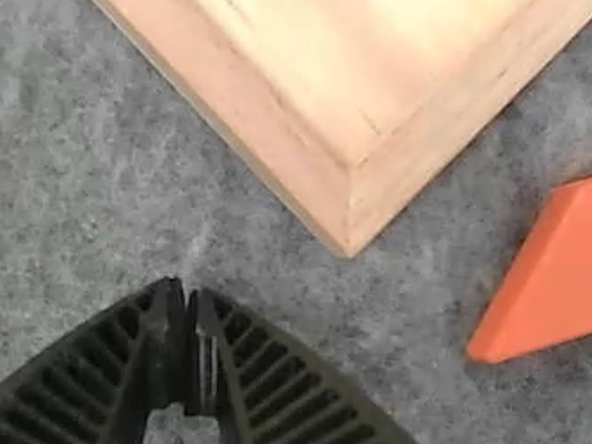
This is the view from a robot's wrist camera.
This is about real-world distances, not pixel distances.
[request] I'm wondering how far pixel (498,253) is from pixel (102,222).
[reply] 0.072 m
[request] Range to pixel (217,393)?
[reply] 0.114 m
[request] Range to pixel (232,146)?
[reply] 0.133 m
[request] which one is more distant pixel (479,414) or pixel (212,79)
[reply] pixel (479,414)
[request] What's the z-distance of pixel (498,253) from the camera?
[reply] 0.152 m
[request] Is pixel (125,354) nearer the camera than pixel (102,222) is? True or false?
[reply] true
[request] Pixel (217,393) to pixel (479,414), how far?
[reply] 0.058 m
